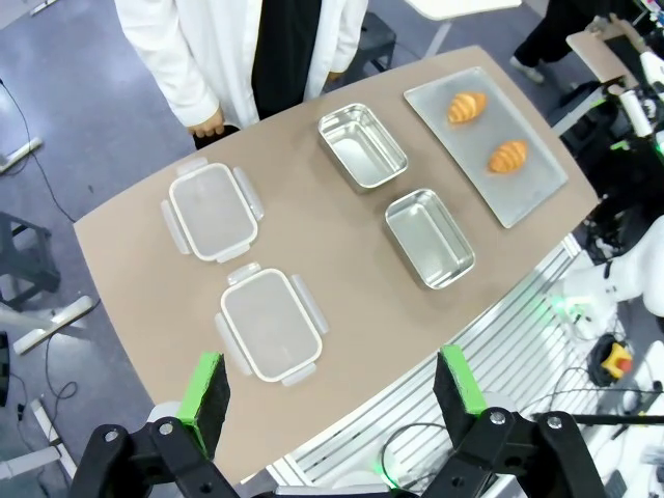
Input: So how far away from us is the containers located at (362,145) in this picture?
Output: 79.5 cm
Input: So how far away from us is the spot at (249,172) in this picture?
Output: 73.7 cm
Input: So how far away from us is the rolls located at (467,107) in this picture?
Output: 83.1 cm
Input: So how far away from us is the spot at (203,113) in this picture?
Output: 68.3 cm
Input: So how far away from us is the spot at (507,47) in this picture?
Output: 233.4 cm
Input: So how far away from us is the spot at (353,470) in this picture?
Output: 72.9 cm
